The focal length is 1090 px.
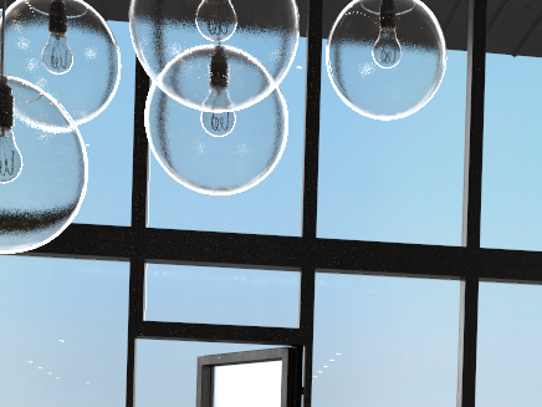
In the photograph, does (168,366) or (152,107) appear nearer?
(152,107)

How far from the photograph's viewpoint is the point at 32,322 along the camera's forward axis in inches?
222

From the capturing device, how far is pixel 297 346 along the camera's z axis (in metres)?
5.65

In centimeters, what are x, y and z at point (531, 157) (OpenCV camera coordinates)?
(139, -25, 597)

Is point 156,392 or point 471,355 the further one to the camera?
point 156,392

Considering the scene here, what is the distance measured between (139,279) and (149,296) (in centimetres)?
13

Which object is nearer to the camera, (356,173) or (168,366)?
(356,173)

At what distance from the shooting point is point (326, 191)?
5.86m

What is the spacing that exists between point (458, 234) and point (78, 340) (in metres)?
2.04

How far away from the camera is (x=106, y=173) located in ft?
19.1

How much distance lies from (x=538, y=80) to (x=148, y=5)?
4.77 meters

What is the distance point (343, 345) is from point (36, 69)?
3749 mm

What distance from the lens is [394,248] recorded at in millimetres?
5703

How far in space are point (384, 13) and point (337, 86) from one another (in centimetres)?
17

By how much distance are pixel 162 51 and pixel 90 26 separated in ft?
2.05

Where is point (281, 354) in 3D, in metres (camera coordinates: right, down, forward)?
(0.05, 0.76, 5.66)

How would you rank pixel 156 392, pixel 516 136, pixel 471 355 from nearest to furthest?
pixel 471 355, pixel 516 136, pixel 156 392

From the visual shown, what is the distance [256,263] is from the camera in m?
5.65

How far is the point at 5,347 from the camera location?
559 centimetres

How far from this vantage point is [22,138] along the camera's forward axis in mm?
1515

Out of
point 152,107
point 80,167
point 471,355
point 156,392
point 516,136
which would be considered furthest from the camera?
point 156,392

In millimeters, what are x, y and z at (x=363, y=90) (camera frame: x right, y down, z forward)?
(179, -210, 2196)

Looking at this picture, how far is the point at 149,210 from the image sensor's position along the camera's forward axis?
5791 millimetres
